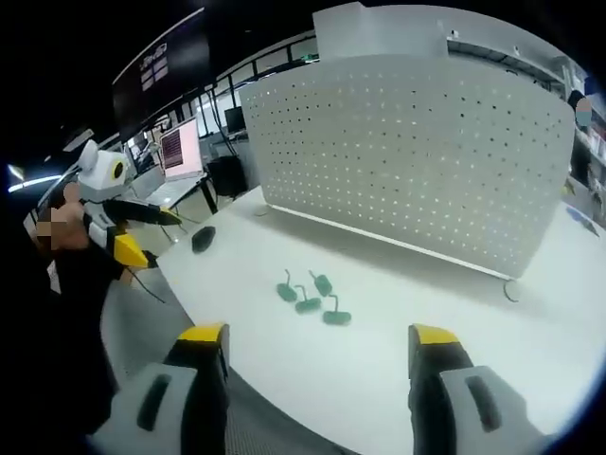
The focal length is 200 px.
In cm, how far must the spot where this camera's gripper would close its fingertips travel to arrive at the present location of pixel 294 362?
18.3

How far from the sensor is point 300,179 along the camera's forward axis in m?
0.471

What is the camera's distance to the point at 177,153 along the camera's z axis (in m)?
0.663

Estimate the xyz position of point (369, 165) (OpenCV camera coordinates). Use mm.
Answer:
(99, -123, 346)

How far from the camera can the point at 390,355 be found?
0.233 m

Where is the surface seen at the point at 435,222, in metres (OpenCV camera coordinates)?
(0.222, -0.019, 0.327)

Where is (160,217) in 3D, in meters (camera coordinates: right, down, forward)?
(-0.265, -0.026, 0.266)

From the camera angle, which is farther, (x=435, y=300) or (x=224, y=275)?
(x=224, y=275)

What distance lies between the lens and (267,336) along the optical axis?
0.284 metres

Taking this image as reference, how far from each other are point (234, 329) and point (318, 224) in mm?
319

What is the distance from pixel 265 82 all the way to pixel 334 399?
1.950ft

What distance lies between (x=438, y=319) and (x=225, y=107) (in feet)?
20.662

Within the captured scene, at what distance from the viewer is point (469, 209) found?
10.63 inches

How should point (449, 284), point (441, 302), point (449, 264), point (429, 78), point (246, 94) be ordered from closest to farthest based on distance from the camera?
point (429, 78) < point (441, 302) < point (449, 284) < point (449, 264) < point (246, 94)

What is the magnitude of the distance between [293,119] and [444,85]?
0.998 feet

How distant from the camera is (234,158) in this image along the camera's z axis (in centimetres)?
238.7

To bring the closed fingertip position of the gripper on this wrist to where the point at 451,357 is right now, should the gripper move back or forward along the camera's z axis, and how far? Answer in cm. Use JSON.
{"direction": "back", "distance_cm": 7.6}

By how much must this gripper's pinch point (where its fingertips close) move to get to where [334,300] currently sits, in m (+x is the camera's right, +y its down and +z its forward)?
(0.021, 0.061, 0.199)

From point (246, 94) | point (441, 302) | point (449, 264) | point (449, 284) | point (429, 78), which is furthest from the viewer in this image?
point (246, 94)

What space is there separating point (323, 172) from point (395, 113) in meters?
0.201

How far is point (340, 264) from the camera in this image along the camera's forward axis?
0.391 m

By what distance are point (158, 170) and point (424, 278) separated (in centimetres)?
435.1

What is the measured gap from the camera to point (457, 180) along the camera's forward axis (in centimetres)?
25.9

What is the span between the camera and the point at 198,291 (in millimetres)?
373

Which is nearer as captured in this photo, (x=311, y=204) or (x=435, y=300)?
(x=435, y=300)

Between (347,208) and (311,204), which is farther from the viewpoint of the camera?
(311,204)

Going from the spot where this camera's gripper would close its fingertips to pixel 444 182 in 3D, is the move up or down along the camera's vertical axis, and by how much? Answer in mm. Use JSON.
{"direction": "up", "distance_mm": 138}
